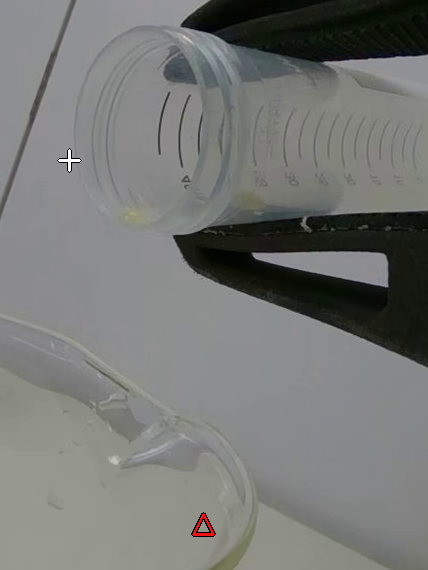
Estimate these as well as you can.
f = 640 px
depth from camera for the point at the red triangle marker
roughly 30.0 cm
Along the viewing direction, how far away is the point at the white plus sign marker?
roughly 38.8 cm
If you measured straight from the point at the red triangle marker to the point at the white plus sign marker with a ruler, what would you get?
roughly 22.0 cm
